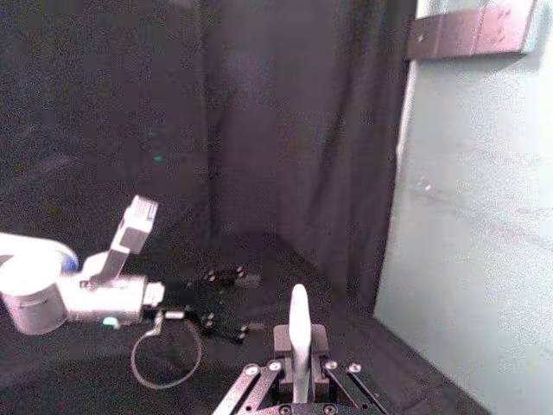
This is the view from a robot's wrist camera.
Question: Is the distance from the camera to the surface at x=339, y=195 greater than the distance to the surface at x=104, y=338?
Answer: Yes

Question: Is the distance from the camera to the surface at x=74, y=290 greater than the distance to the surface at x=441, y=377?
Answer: No

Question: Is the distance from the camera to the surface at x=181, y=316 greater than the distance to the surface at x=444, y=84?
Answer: No

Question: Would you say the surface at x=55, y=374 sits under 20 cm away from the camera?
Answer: No

